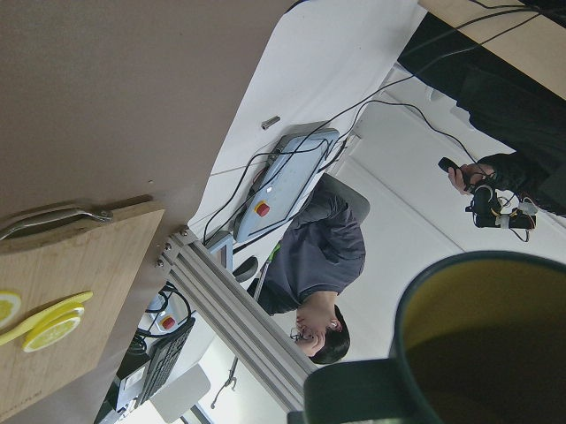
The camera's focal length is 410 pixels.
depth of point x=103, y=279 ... 0.44 m.
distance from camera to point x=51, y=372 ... 0.51 m.
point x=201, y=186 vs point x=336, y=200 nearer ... Point x=201, y=186.
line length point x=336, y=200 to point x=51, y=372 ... 1.15 m.
